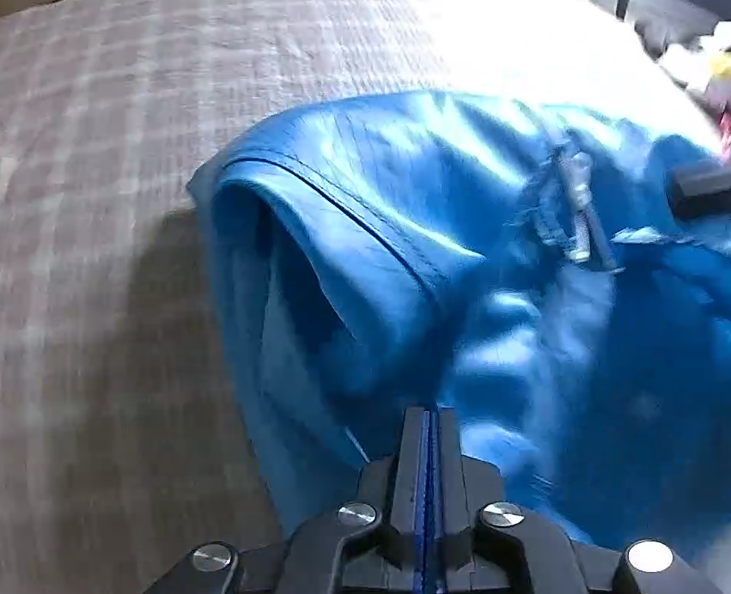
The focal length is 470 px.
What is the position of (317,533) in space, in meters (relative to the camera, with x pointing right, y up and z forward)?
(-0.010, -0.041, 0.075)

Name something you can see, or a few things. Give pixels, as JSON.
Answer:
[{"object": "bright blue jacket", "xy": [520, 269]}, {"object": "plaid bedspread", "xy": [62, 163]}]

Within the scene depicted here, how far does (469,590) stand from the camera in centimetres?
6.5

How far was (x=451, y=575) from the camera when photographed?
6.8cm

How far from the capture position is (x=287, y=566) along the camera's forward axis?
0.219 feet

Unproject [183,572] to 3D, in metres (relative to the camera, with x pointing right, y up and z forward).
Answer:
(-0.032, -0.045, 0.065)

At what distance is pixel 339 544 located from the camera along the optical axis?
0.239ft

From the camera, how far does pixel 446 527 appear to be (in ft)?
0.257

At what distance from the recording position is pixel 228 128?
306mm

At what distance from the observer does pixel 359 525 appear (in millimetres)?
78

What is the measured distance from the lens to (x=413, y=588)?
0.067 metres
